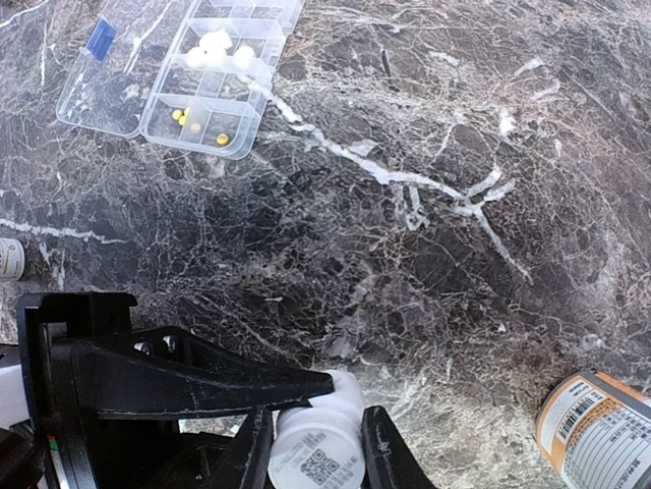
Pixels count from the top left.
Someone sees this photo reflected in a mirror. Which half, right or left, should they look at to find the blue latch?
right

Does a tool sliding straight from the blue latch to the small white bottle near (317, 445) move toward the image's left edge?
no

